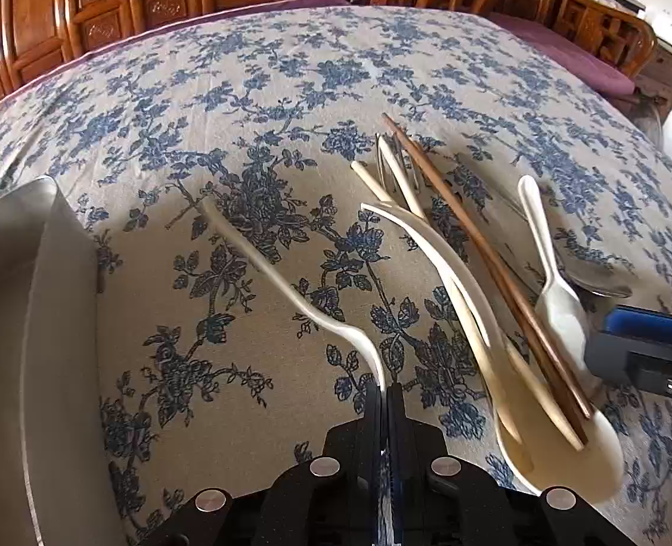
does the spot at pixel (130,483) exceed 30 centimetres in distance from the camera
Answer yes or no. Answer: no
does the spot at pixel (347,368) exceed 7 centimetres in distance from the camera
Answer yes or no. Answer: yes
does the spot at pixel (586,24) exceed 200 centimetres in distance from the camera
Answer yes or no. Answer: no
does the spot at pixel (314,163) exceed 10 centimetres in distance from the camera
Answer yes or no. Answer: yes
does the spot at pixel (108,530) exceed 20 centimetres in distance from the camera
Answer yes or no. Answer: no
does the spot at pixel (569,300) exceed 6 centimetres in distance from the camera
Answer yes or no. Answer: yes
